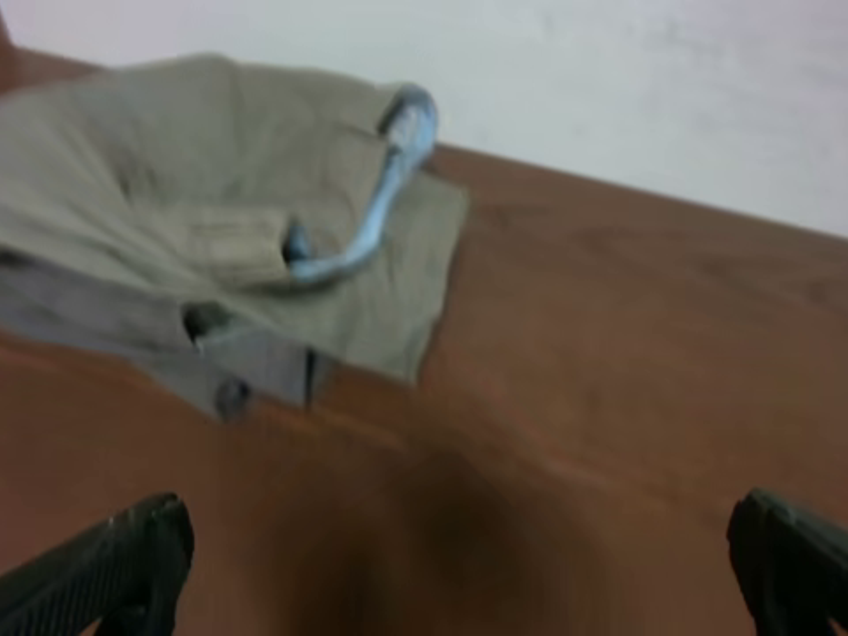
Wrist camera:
measured fingertip distance to the shorts near (x=159, y=230):
27 cm
